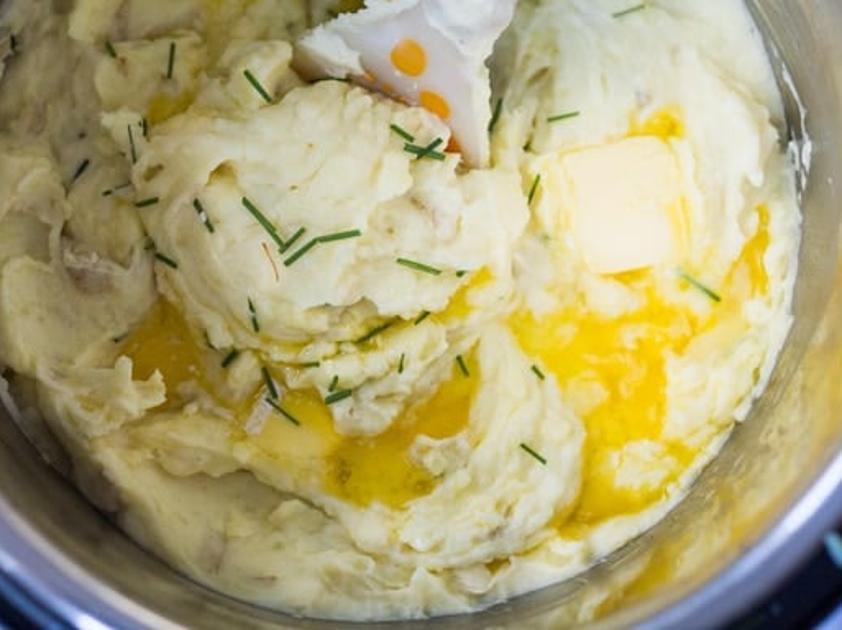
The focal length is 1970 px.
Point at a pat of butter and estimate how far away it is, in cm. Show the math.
Location: (626, 204)
Edge pixels: (619, 141), (631, 269)
Size in the image = √((631 − 619)² + (269 − 141)²) = 129 px
True size ≈ 3.3 cm
Distance from the camera = focal length × true size ÷ size in the image = 1970 × 3.3 ÷ 129 = 50.4 cm
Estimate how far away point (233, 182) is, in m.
0.502
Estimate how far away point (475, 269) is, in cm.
50.3
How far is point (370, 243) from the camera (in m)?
0.500
